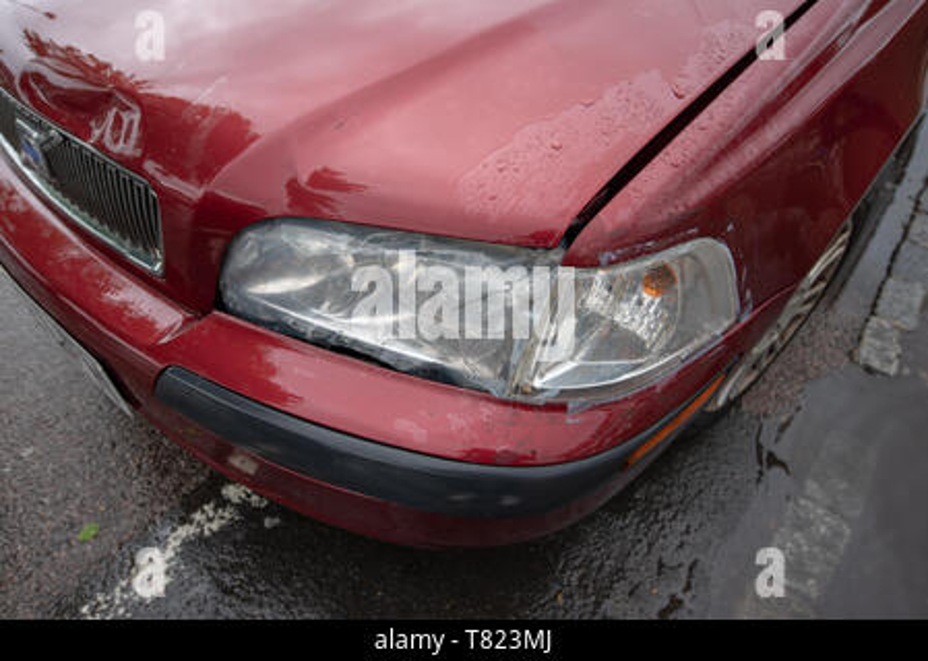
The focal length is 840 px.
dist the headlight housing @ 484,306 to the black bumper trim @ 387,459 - 20.0 cm.
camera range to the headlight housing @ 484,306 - 93.6 cm.
